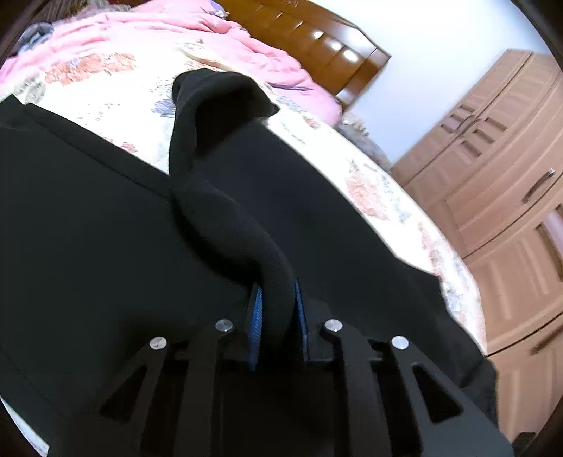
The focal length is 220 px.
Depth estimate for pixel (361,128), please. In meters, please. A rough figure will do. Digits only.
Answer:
1.51
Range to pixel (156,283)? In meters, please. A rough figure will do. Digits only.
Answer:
0.10
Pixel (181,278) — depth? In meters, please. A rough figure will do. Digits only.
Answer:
0.11
